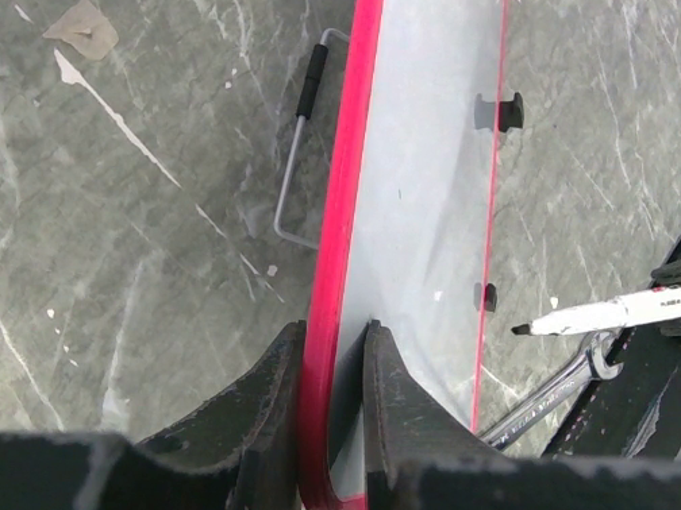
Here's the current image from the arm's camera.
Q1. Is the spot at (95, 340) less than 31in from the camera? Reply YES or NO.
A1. YES

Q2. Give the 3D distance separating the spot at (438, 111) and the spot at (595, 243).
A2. It's about 14.3in.

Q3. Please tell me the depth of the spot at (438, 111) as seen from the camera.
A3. Close to 7.9in.

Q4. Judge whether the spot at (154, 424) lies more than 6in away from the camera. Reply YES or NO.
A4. YES

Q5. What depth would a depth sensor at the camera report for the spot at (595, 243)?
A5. 20.0in or so.

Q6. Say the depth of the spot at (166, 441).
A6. I'd estimate 3.0in.

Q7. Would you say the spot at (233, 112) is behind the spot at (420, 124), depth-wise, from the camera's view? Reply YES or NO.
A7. YES

